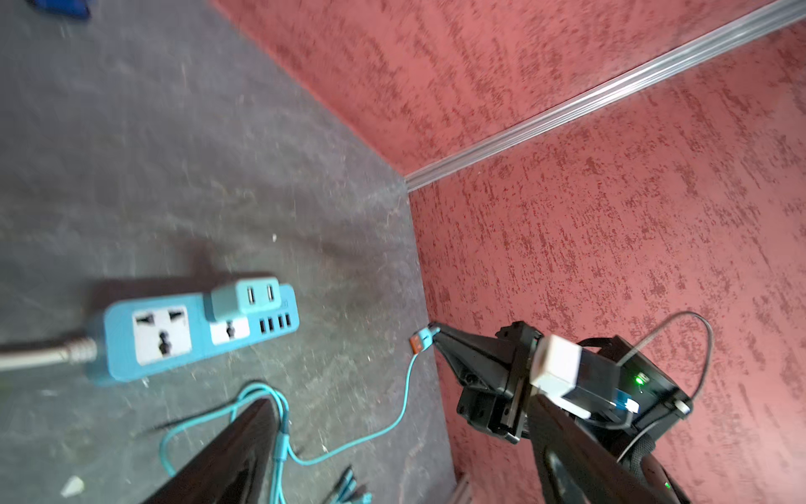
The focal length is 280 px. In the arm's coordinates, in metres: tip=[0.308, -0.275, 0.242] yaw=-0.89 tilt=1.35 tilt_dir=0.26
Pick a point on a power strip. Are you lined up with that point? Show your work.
Power strip: pixel (152, 334)
Where the gripper would land if lowered straight down: (95, 439)
Error right in the picture ~ -0.007 m, ignoring height (the point only appears right of the landing spot because of the viewpoint)
Error up in the picture ~ 0.058 m
Picture right, in the arm's axes = (cos(yaw), sin(yaw)) = (cos(-0.89), sin(-0.89)) = (0.629, -0.777)
Picture up, in the arm's axes = (-sin(yaw), cos(yaw)) = (0.777, 0.629)
Move = error right * picture right + error up * picture up = -0.007 * (0.629, -0.777) + 0.058 * (0.777, 0.629) = (0.041, 0.042) m
New position = tip + move = (0.308, -0.275) + (0.041, 0.042) = (0.349, -0.233) m
Length of the move = sqrt(0.041**2 + 0.042**2) = 0.059 m
Lined up (within 0.02 m)? 0.059 >= 0.02, so no
